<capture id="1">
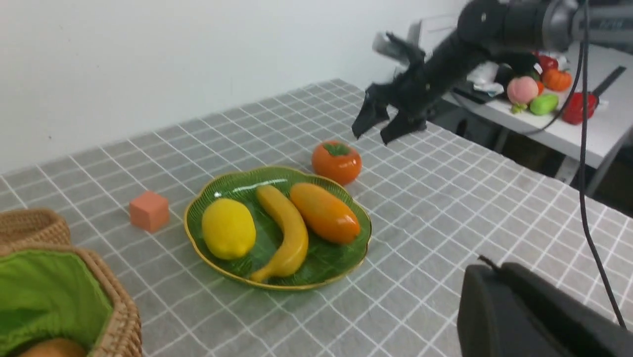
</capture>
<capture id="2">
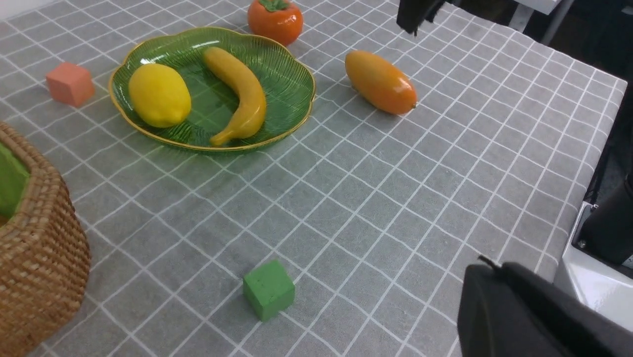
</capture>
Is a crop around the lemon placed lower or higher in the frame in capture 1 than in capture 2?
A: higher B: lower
B
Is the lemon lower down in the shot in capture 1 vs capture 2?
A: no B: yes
B
